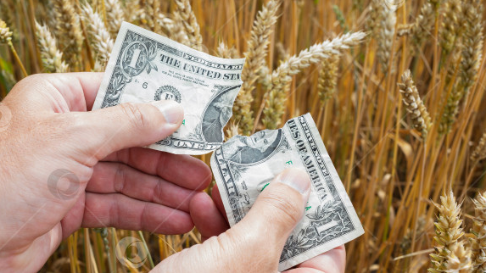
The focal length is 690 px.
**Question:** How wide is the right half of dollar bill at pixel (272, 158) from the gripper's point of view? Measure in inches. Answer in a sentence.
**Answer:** To grasp the right half of dollar bill at pixel (272, 158), the gripper must open about 2.5 inches.

